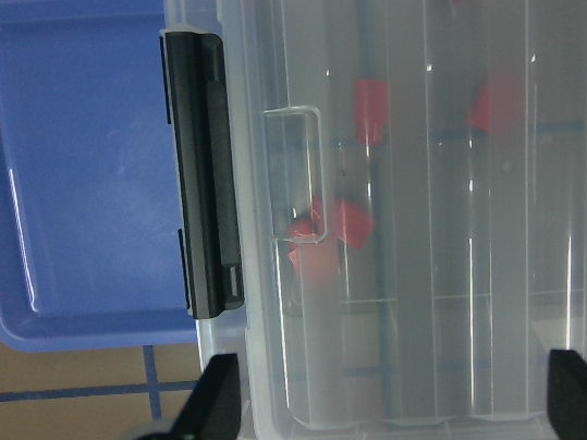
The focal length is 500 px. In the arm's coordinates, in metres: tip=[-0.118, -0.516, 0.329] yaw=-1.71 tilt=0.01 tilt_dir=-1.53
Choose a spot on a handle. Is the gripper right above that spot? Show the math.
Handle: at (192, 56)
Going straight down, the gripper lands at: (365, 202)
Gap right in the image ≈ -0.104 m
Gap up in the image ≈ 0.117 m
Image right, in the arm's axes = (cos(yaw), sin(yaw)) = (cos(-1.71), sin(-1.71)) = (-0.139, -0.990)
Image up, in the arm's axes = (-sin(yaw), cos(yaw)) = (0.990, -0.139)
Move = gap right × image right + gap up × image up = -0.104 × (-0.139, -0.990) + 0.117 × (0.990, -0.139) = (0.130, 0.087) m
New position = tip + move = (-0.118, -0.516) + (0.130, 0.087) = (0.012, -0.429) m
Distance to move = √(0.130² + 0.087²) = 0.156 m
Lined up (within 0.02 m)? 0.156 ≥ 0.02, so no
